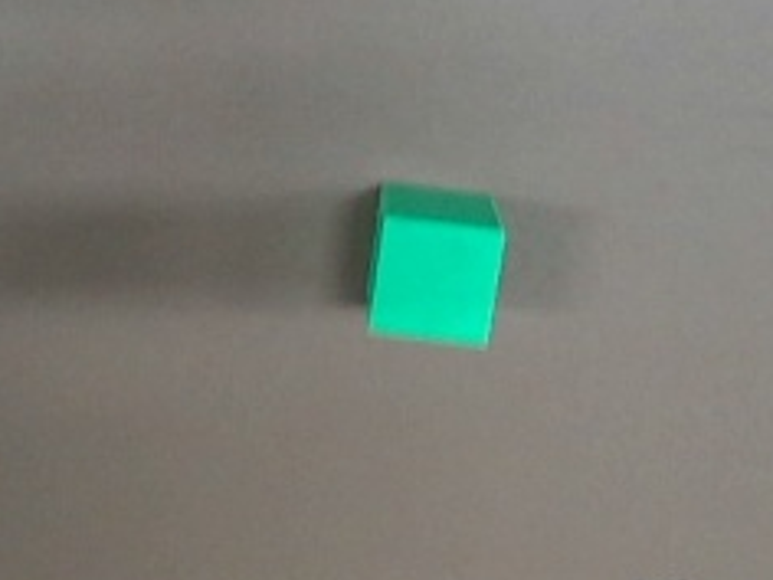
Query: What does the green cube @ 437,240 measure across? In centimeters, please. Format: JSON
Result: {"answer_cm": 3.5}
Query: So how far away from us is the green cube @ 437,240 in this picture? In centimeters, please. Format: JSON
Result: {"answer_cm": 36.2}
